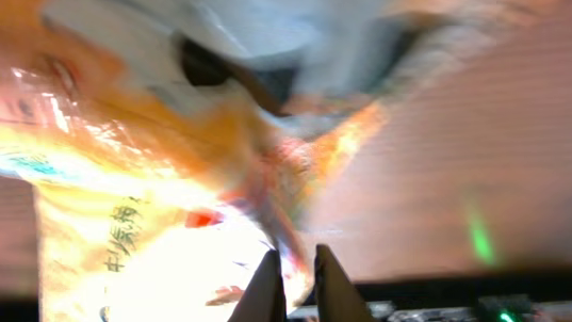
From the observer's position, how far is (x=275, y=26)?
84mm

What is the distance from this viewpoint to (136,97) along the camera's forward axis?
10.0cm

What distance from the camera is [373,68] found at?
9.7cm

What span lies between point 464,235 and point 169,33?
8.52 inches

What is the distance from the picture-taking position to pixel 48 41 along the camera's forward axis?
8.3cm

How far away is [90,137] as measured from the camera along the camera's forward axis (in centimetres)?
10.3

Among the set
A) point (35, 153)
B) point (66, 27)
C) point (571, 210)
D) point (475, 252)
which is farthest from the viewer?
point (475, 252)

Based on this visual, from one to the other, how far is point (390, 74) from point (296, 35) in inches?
1.23

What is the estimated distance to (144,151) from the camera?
105 millimetres

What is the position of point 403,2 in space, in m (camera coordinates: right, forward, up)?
(0.028, 0.080, 0.037)

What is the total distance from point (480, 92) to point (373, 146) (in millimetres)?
42

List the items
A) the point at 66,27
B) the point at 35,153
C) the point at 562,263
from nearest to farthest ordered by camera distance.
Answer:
1. the point at 66,27
2. the point at 35,153
3. the point at 562,263

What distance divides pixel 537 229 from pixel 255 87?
0.708ft

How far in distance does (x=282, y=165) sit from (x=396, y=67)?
2.13 inches

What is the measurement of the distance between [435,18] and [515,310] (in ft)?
1.108

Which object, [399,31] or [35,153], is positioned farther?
[35,153]

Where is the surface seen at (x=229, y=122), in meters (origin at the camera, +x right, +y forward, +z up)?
(-0.018, 0.108, 0.012)

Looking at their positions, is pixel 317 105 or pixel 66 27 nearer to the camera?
pixel 66 27

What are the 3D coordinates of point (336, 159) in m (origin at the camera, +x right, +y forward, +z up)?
(0.020, 0.140, 0.001)

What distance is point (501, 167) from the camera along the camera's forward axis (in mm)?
149

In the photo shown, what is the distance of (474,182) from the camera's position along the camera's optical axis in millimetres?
161

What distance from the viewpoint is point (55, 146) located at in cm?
10.5
